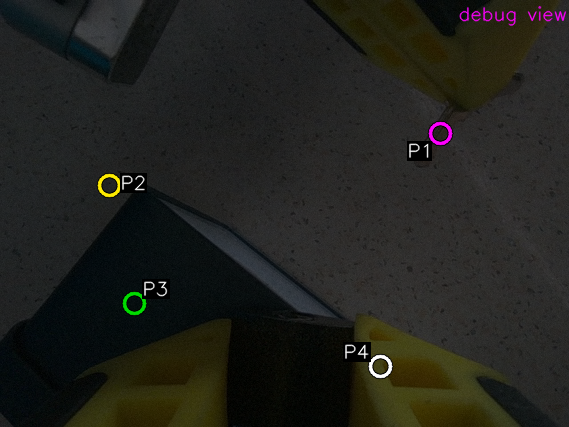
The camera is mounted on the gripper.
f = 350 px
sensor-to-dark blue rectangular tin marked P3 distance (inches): 3.9
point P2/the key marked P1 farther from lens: point P2
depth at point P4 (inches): 2.6
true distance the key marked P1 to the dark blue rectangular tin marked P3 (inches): 4.1
